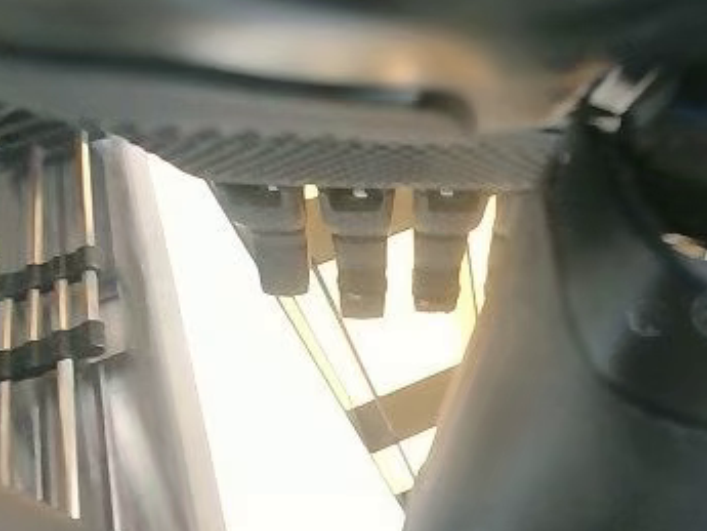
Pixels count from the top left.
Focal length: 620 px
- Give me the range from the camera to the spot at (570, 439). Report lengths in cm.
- Around 7.4cm
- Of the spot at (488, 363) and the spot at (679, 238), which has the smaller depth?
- The spot at (679, 238)
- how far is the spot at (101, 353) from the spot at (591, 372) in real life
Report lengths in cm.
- Around 31.8cm
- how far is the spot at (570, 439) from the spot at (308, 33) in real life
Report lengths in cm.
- Around 5.4cm
